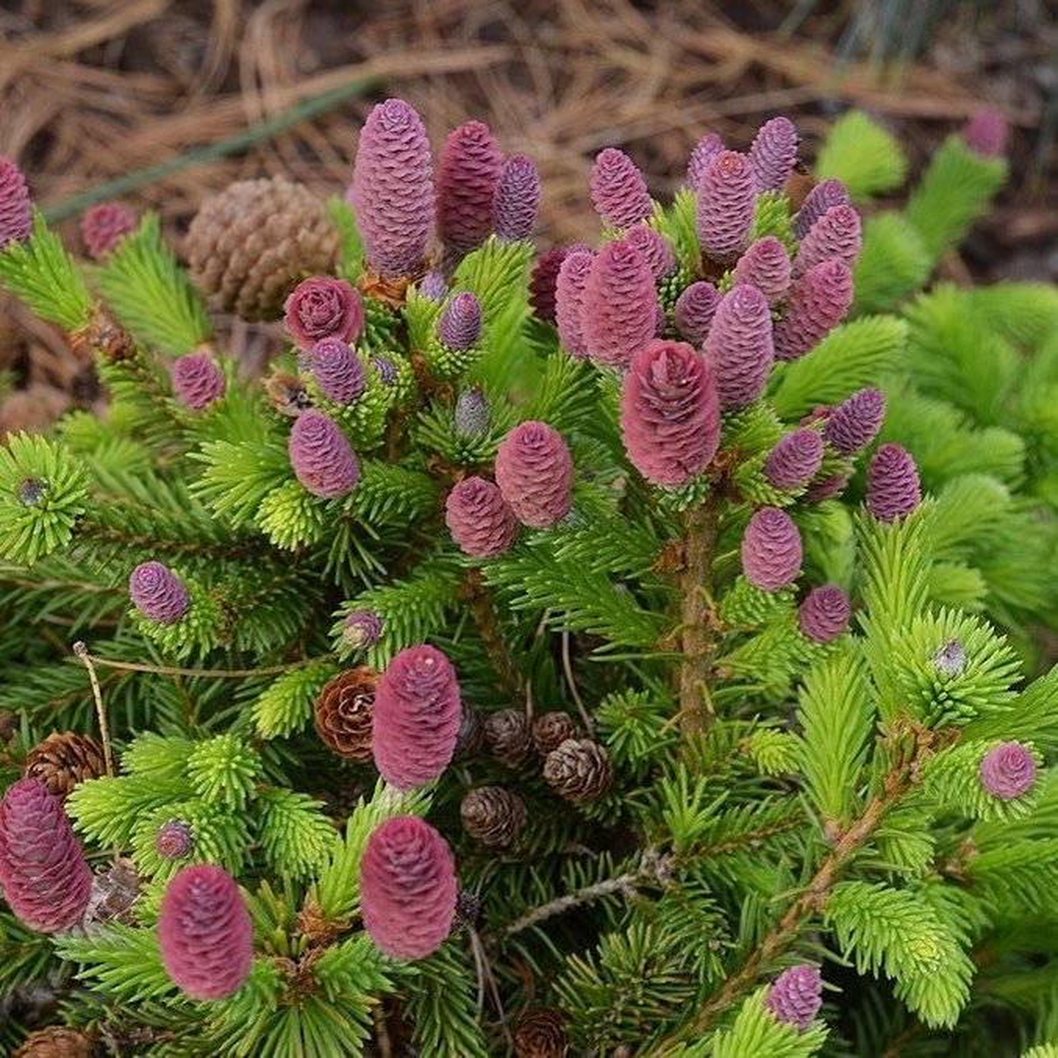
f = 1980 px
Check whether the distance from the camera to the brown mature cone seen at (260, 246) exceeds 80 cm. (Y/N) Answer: N
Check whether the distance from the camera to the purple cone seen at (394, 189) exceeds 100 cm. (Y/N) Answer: N
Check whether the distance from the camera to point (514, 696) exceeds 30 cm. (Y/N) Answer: Y
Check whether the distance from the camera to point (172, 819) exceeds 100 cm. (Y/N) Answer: N
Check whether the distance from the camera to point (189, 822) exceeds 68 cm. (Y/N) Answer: N
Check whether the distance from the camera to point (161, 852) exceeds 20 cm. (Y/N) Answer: Y
